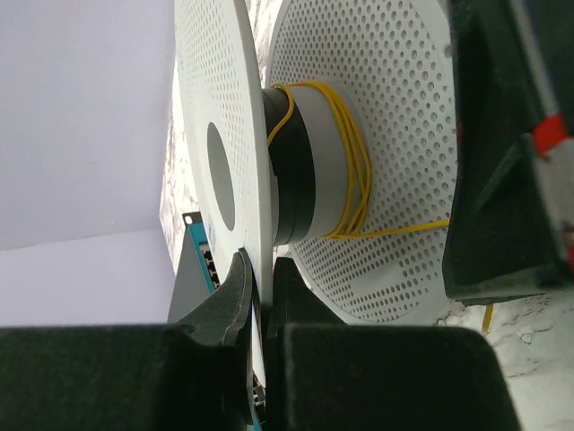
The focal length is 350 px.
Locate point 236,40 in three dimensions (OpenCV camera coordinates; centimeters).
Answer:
(-1.4, -4.8, 9.4)

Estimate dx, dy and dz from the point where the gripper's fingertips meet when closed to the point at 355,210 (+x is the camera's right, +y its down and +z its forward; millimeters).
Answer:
(38, -23, 20)

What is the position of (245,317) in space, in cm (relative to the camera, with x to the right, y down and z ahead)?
(-1.0, 2.3, 8.3)

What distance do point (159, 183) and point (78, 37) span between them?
0.315m

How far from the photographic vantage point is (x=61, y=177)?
1.986 ft

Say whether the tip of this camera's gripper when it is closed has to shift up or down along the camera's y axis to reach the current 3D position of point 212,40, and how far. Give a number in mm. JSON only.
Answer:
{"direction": "up", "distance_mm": 80}

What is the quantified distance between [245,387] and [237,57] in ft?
0.267

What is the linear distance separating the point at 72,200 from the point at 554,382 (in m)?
0.739

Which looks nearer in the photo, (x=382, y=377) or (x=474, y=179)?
(x=382, y=377)

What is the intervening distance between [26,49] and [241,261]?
0.491m

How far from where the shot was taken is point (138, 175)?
0.676m

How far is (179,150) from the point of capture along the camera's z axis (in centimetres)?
54.7

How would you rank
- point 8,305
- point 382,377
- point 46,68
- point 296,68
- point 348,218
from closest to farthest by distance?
1. point 382,377
2. point 348,218
3. point 296,68
4. point 46,68
5. point 8,305

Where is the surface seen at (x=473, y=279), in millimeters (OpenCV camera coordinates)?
(53, 17, 101)

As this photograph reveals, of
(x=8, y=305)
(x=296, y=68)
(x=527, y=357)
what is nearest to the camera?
(x=527, y=357)

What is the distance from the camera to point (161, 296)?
73.0 cm

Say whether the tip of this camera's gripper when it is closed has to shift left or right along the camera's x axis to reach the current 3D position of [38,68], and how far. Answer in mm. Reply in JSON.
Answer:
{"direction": "left", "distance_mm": 322}

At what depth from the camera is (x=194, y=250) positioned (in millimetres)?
381

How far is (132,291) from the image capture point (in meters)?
0.718

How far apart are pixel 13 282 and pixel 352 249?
0.736 meters

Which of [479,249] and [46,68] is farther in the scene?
[46,68]

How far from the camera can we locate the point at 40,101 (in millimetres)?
489

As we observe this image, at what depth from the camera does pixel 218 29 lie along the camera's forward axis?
109mm

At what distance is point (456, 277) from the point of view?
0.110 m

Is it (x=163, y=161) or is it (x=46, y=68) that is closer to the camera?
(x=46, y=68)

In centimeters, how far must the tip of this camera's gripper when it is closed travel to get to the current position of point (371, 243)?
5.0
